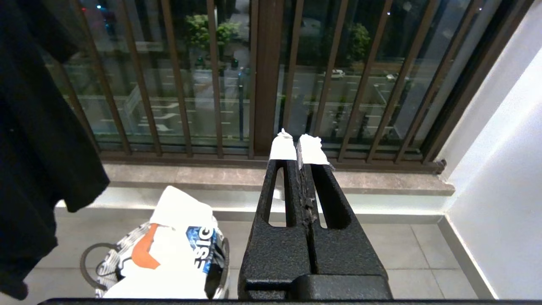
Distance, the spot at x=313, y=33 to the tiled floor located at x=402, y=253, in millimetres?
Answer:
961 mm
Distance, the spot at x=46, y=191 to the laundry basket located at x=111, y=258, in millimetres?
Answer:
348 mm
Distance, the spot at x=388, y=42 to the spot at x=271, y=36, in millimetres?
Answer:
360 mm
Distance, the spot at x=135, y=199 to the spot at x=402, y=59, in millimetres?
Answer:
1168 mm
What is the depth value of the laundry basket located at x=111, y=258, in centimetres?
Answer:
79.9 cm
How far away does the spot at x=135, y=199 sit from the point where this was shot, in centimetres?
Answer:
118.3 cm
